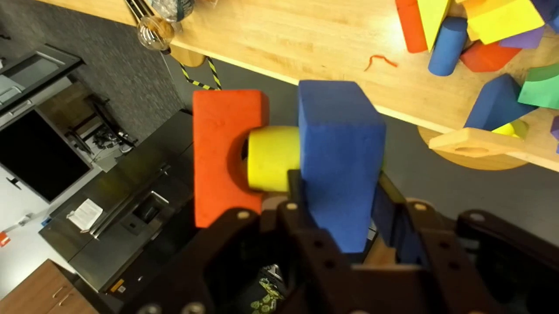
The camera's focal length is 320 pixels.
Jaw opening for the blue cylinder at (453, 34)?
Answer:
3.8 cm
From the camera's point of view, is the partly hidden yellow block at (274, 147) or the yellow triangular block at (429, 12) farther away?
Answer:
The yellow triangular block
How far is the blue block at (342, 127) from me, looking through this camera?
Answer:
14.1 cm
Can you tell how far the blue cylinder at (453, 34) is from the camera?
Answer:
44.5 cm
